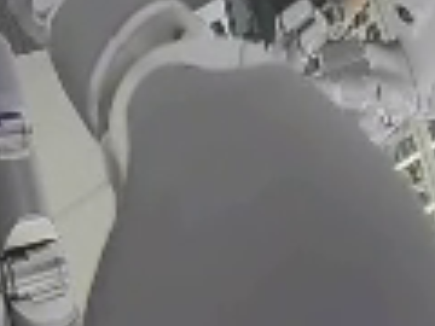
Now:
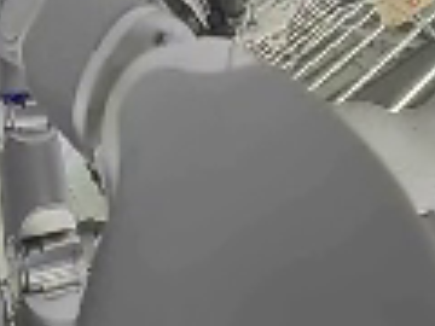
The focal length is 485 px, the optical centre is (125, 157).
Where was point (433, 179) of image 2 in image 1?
out of view
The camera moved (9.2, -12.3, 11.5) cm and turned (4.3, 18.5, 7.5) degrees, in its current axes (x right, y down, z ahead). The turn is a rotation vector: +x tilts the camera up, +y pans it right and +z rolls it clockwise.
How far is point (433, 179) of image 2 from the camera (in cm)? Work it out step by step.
Match in image 1: out of view, so can't triangulate
Depth by eye: about 38.8 cm
